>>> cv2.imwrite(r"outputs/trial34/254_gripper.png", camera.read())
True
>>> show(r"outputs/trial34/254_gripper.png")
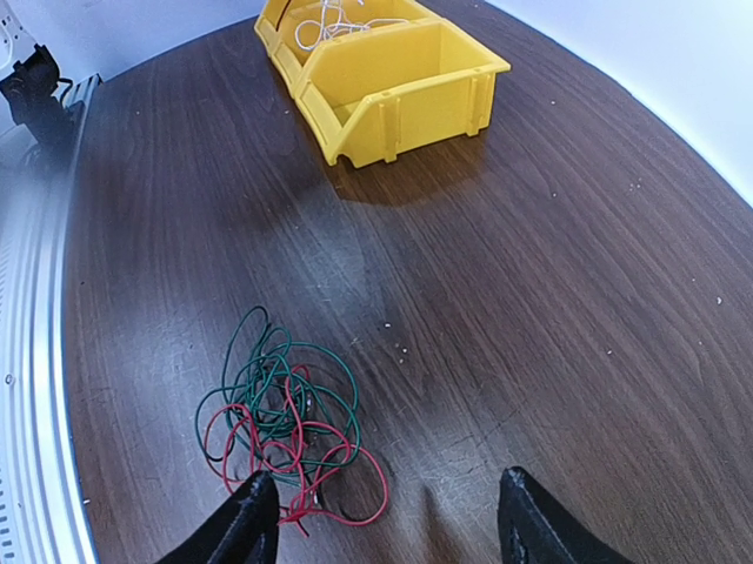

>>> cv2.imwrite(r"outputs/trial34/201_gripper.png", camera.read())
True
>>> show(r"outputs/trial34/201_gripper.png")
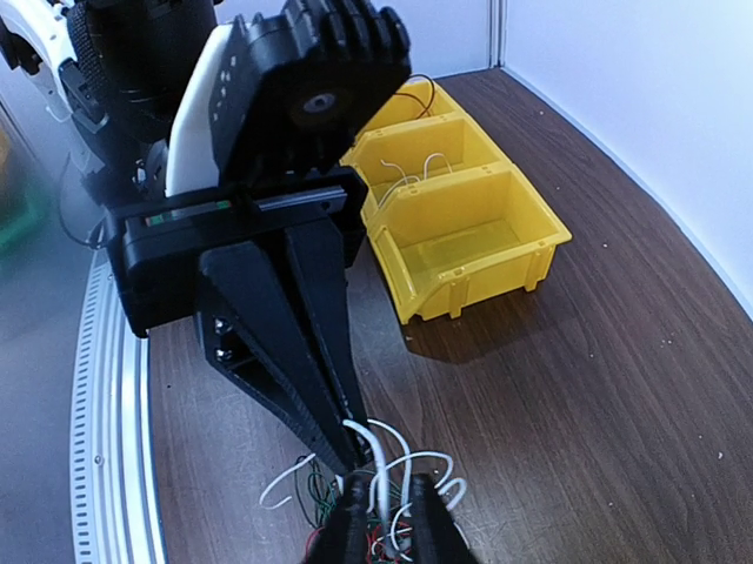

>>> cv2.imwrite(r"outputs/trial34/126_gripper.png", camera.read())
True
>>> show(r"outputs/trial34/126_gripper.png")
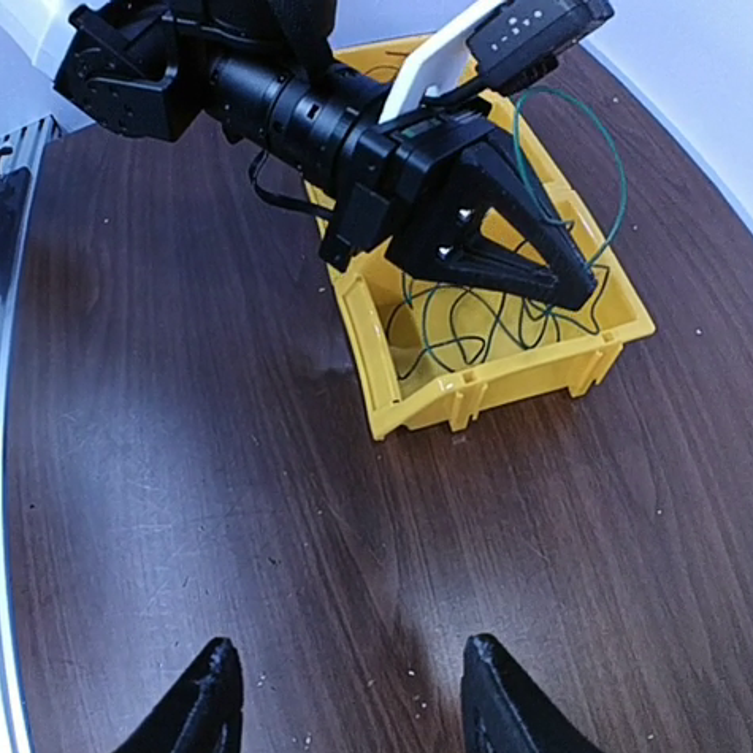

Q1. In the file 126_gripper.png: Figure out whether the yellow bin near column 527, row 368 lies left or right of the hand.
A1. right

